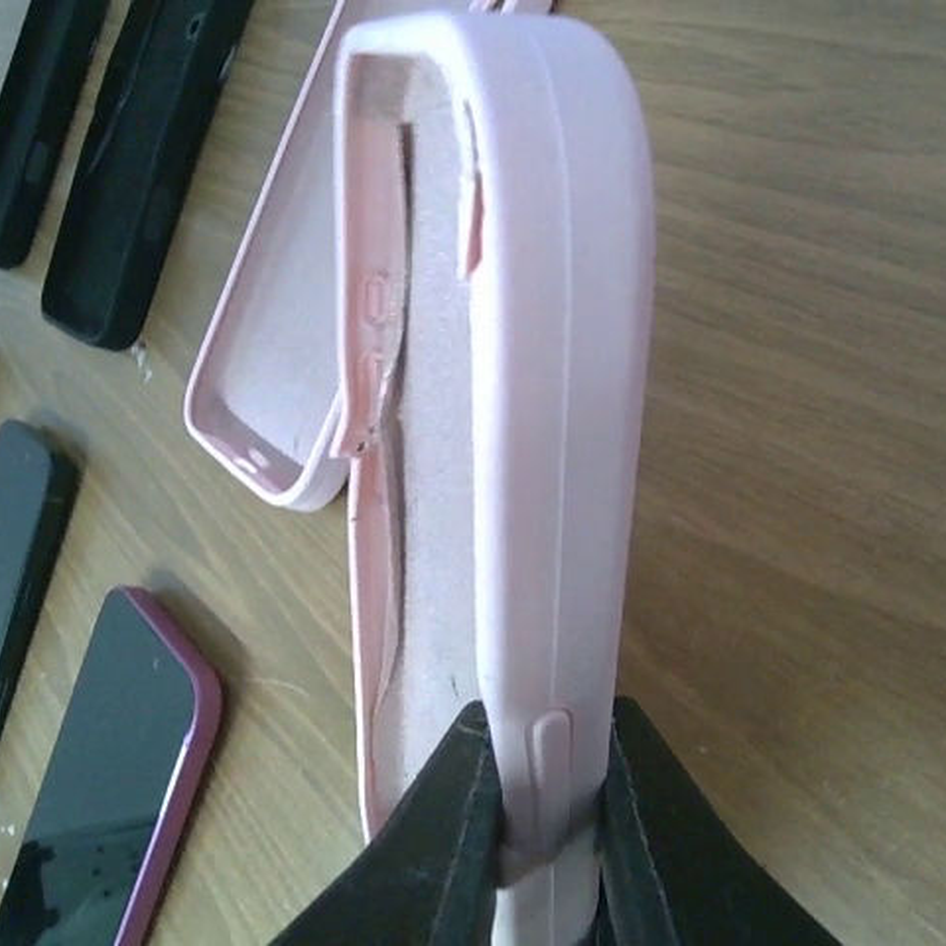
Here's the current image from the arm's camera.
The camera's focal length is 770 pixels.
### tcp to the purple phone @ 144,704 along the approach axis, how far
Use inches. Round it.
4 in

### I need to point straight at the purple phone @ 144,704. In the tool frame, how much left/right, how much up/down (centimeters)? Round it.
11 cm left; 8 cm down

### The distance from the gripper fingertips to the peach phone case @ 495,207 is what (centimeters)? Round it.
7 cm

